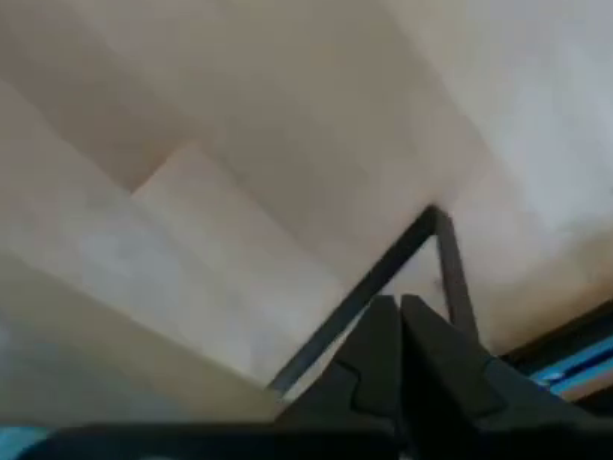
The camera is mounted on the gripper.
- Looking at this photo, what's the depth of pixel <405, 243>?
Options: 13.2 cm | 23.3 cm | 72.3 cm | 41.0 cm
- 23.3 cm
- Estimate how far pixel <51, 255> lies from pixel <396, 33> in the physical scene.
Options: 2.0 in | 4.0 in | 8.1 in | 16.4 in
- 8.1 in
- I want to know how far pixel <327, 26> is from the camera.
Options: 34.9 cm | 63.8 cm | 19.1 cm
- 19.1 cm
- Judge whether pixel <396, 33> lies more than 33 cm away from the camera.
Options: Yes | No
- No
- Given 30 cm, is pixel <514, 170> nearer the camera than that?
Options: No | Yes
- Yes
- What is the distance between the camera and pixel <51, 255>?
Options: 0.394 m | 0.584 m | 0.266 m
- 0.266 m
